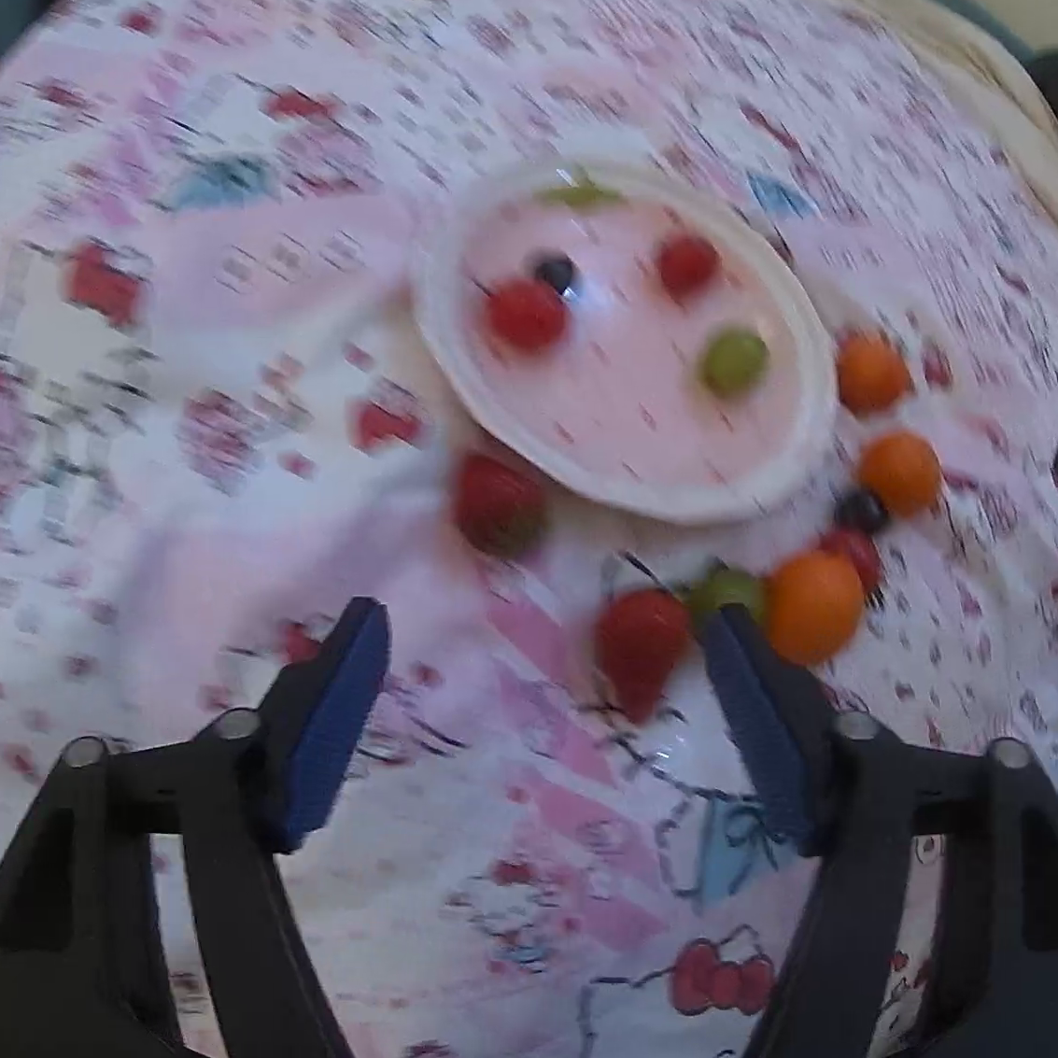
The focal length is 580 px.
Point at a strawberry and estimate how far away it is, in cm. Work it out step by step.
Location: (497, 500)
Edge pixels: (454, 488), (542, 532)
Span in pixels = √((542 - 454)² + (532 - 488)²) = 98 px
Actual span ≈ 3.2 cm
Depth = focal length × actual span / span in pixels = 580 × 3.2 / 98 = 18.9 cm
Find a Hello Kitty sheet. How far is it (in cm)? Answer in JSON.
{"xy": [145, 413], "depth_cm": 18.0}
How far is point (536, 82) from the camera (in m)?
0.323
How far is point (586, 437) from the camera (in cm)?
22.9
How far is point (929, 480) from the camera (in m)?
0.227
